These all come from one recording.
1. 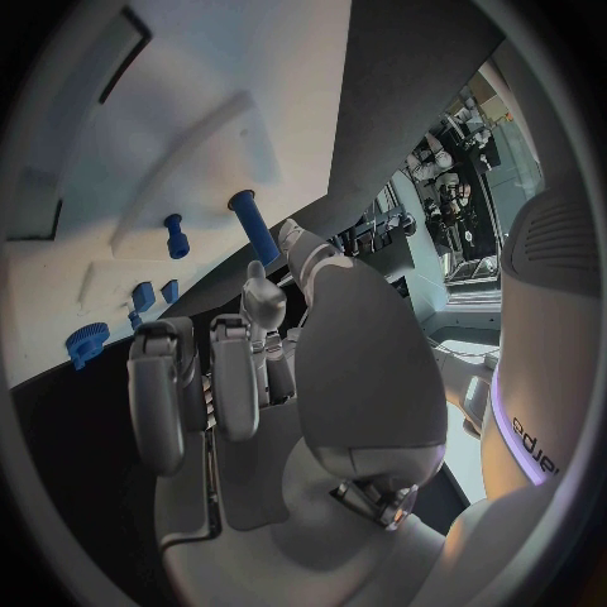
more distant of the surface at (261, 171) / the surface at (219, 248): The surface at (219, 248)
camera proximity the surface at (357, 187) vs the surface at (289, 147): The surface at (289, 147)
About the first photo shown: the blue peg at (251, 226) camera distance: 0.11m
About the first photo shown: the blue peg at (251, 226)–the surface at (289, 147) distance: 0.05m
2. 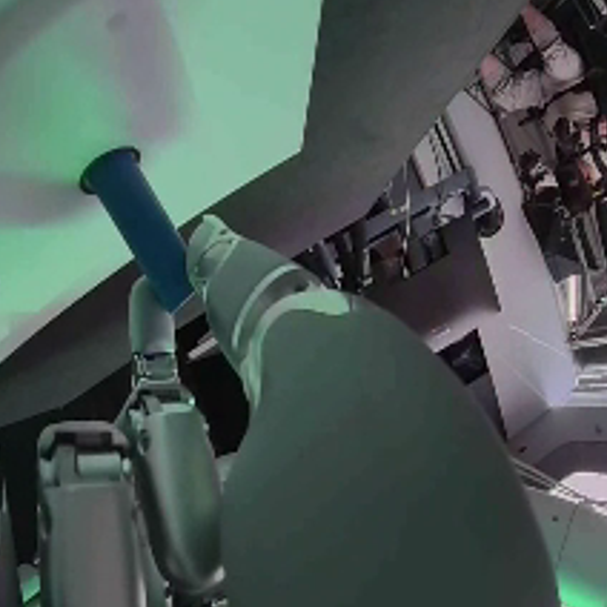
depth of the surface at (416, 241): 1.50m
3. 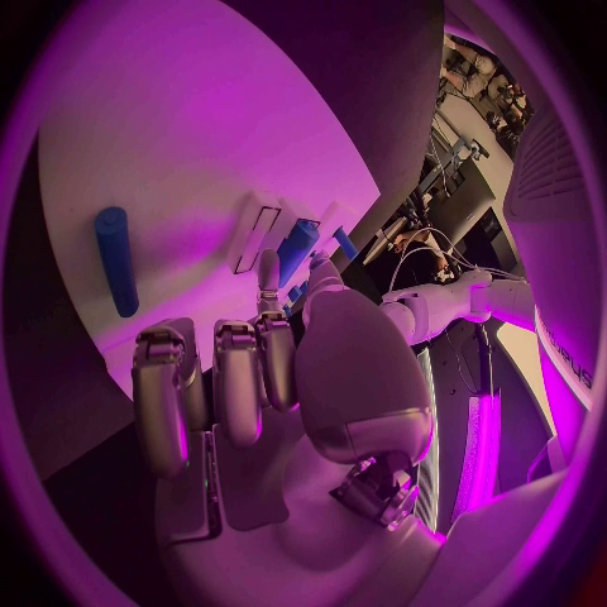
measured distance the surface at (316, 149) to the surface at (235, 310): 0.18m
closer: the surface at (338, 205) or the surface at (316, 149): The surface at (316, 149)
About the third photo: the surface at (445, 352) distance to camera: 2.06m
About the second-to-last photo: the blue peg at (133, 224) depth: 0.11m
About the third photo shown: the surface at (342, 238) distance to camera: 0.24m
